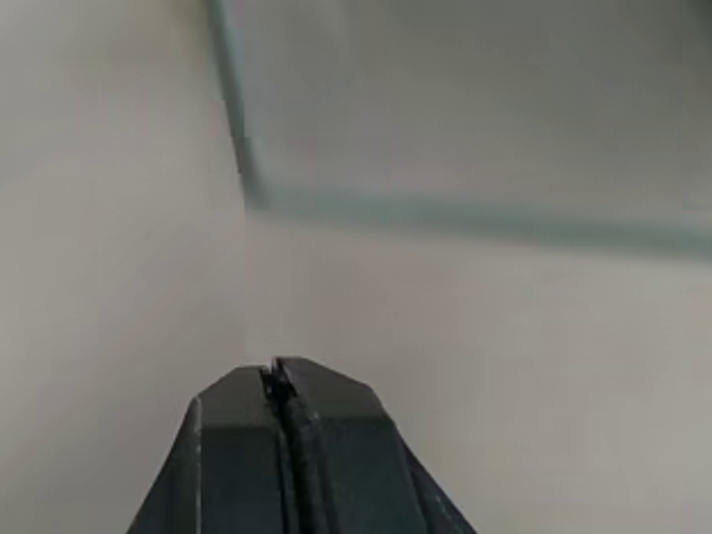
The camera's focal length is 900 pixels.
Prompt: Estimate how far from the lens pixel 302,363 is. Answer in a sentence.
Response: The z-distance from the camera to pixel 302,363 is 9 centimeters.

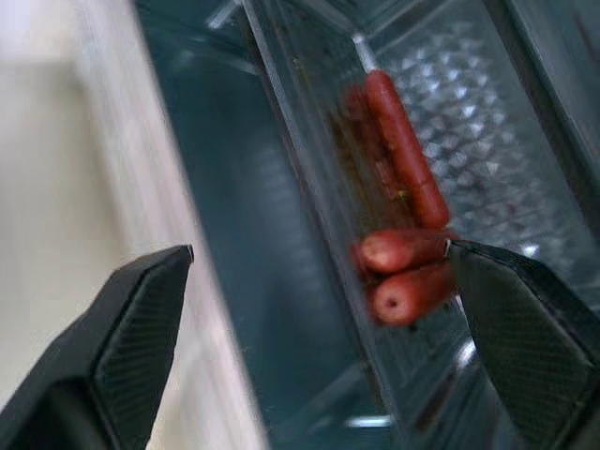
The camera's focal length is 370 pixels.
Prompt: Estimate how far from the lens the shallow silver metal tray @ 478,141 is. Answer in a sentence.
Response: The z-distance from the camera to the shallow silver metal tray @ 478,141 is 27 centimeters.

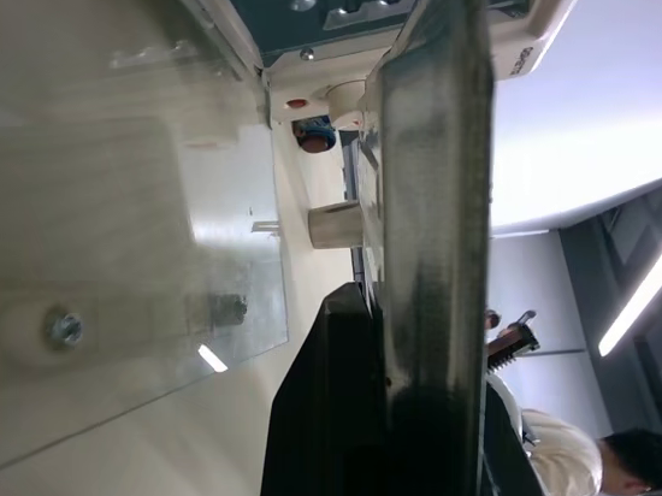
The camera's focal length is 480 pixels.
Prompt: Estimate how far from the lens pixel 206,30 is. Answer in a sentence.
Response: The z-distance from the camera to pixel 206,30 is 21 centimeters.

